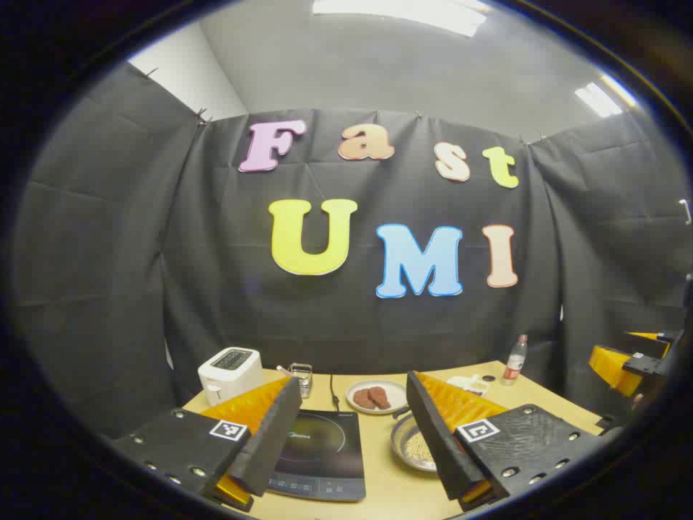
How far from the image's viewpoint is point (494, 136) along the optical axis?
0.95 metres

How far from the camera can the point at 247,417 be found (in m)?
0.08

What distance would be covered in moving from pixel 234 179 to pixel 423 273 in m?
0.95

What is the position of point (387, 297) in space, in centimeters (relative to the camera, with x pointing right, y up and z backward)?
(16.3, -17.2, -90.1)

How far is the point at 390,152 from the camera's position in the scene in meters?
0.93

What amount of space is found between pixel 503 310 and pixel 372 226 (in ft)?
2.59

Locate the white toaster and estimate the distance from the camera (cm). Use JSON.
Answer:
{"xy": [229, 372], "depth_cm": 50.9}

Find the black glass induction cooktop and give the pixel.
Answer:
(319,455)

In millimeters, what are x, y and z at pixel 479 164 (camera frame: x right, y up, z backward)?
(670, 559, -938)

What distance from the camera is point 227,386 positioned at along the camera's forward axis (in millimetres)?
475

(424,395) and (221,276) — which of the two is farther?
(221,276)

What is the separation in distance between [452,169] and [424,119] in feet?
1.18

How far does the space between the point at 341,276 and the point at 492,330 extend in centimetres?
79.0

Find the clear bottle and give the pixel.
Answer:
(515, 359)

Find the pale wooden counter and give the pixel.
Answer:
(391, 498)

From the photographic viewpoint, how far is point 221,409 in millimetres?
85

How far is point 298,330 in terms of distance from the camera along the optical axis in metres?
0.89

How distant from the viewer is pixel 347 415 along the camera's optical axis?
0.50 m

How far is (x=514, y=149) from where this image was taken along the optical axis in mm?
951

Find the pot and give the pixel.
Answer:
(413, 444)

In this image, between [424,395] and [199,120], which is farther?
[199,120]
